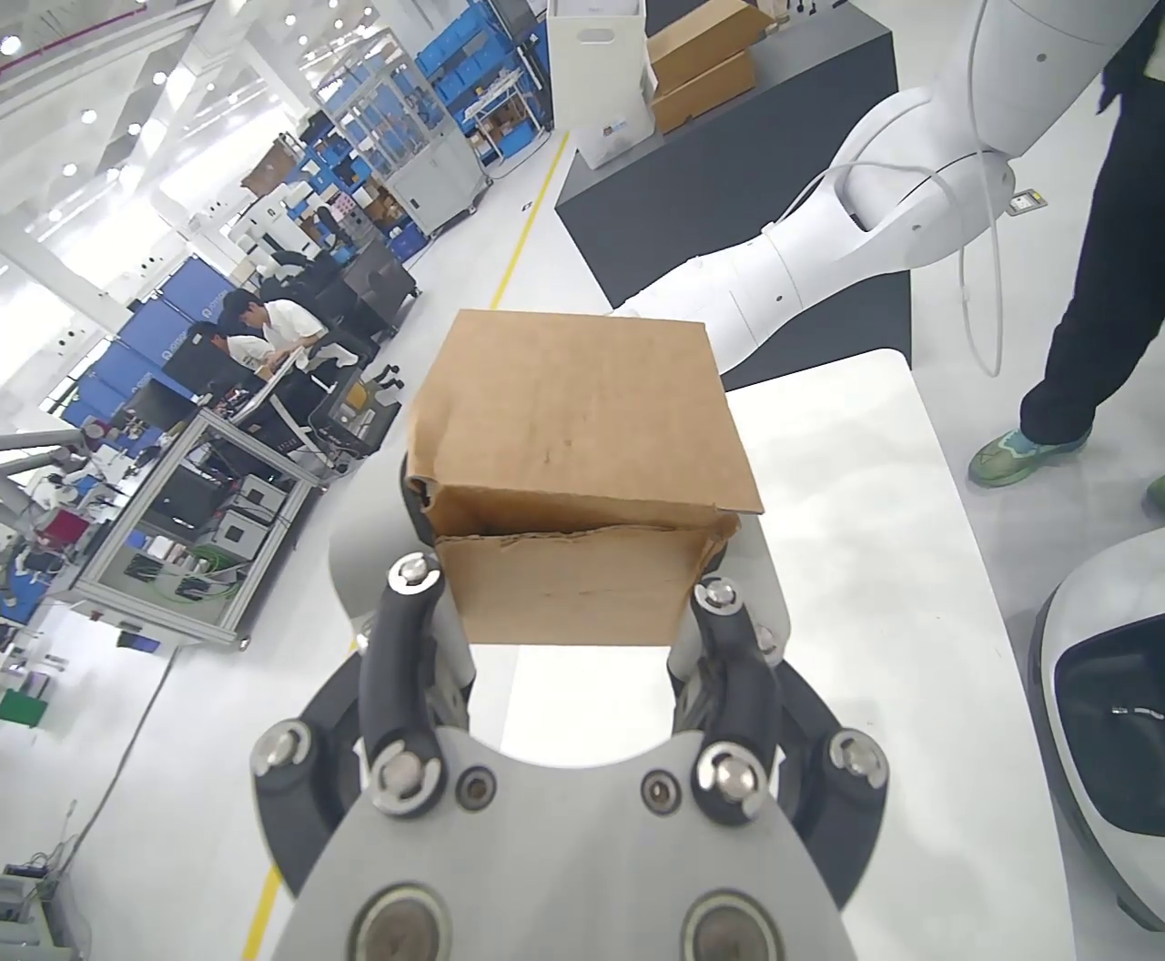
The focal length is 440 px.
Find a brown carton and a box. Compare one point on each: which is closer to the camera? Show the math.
Brown carton: at (730, 78), depth ≈ 84.4 cm
Box: at (584, 481), depth ≈ 9.8 cm
Depths: 9.8 < 84.4
Answer: box
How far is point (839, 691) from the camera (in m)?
0.439
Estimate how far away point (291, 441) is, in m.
3.121
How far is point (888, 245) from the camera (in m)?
0.330
